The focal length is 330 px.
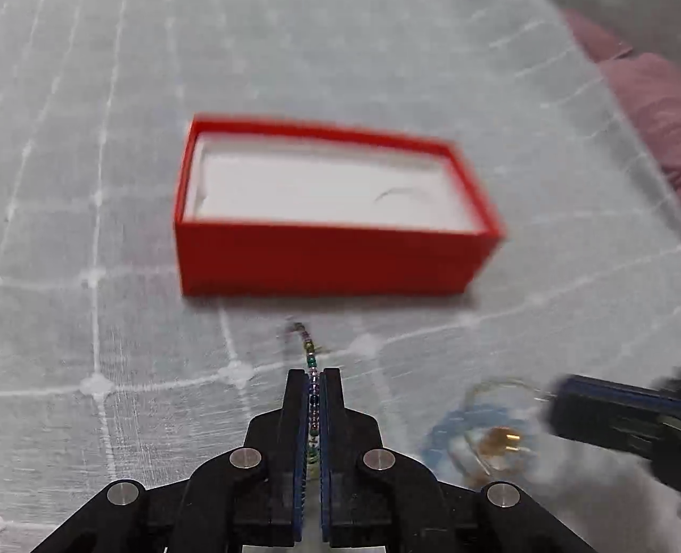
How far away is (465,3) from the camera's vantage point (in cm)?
54.5

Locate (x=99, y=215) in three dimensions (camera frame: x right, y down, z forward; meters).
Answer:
(-0.159, -0.040, 0.220)

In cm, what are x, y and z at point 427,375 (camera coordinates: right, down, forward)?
(4.9, 5.6, 21.1)

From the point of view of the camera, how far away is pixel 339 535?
6.6 centimetres

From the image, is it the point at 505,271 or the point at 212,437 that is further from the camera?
the point at 505,271

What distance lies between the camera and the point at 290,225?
17.4cm

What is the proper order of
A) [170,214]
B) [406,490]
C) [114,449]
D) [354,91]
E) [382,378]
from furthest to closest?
1. [354,91]
2. [170,214]
3. [382,378]
4. [114,449]
5. [406,490]

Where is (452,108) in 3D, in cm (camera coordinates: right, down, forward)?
(13.7, -20.1, 42.6)

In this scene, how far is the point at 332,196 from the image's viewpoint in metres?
0.221

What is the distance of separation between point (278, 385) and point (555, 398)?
12.8 cm

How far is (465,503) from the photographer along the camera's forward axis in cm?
6.9

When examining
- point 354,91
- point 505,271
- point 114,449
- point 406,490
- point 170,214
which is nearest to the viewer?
point 406,490

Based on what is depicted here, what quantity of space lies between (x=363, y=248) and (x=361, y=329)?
1.99 inches

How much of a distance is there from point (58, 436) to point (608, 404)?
23.2 cm

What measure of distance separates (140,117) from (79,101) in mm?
90

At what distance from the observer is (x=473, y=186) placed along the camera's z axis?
9.28 inches

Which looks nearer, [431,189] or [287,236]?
[287,236]

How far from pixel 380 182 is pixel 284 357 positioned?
4.87 inches

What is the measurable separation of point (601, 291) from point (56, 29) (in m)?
0.748

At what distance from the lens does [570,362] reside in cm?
23.7

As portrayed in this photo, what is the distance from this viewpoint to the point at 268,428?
0.298 feet

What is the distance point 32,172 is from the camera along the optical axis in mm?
227

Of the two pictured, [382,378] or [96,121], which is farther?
[96,121]
